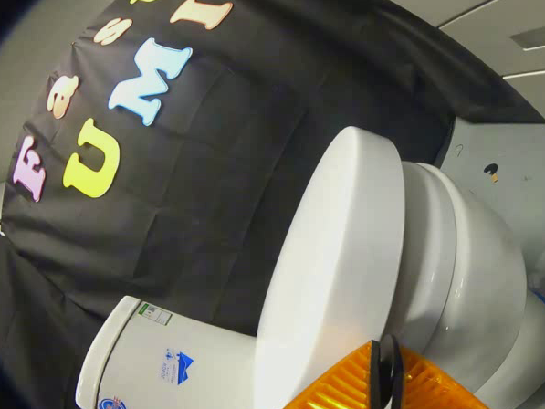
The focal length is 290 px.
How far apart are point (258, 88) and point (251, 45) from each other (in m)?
0.23

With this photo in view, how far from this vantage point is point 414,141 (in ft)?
3.52

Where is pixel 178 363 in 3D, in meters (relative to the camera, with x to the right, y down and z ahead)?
(-0.204, 0.306, 0.433)

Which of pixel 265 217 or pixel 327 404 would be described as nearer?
pixel 327 404

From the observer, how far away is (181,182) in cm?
114.3

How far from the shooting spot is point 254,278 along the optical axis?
116.9cm

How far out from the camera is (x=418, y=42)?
30.51 inches

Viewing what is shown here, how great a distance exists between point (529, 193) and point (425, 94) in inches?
26.33

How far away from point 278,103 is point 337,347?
3.551 ft

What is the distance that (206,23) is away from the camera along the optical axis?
104.6cm

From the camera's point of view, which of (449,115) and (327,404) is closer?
(327,404)

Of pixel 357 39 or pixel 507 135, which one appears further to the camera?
pixel 357 39

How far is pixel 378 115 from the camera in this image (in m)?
1.06

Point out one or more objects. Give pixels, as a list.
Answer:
- toilet lid (336, 264)
- bowl (473, 282)

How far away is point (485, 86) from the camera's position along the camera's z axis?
726 millimetres

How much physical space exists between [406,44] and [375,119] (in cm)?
37.0

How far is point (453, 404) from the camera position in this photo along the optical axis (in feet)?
0.22

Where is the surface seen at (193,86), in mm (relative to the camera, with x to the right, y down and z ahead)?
(-371, -533, 1094)
